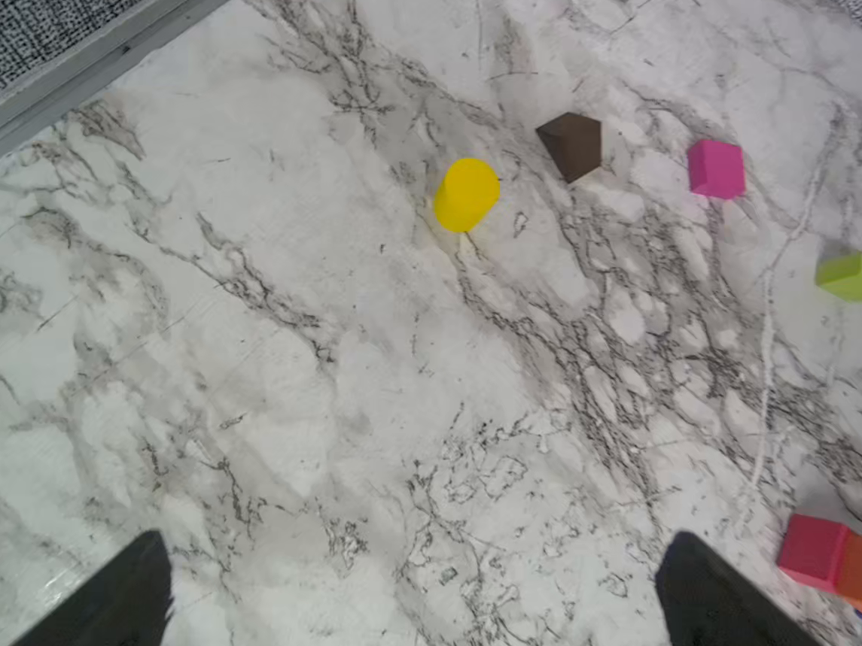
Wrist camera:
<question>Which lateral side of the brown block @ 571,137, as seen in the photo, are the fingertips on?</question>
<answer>Left</answer>
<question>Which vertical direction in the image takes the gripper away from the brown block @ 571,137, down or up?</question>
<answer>Down</answer>
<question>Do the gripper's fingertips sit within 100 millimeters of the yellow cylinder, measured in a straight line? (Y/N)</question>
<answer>N</answer>
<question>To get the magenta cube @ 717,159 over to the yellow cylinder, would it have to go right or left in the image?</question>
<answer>Left</answer>
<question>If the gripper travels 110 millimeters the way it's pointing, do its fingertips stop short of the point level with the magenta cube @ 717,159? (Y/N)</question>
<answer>Y</answer>
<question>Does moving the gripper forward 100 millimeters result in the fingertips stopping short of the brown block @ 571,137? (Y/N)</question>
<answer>Y</answer>
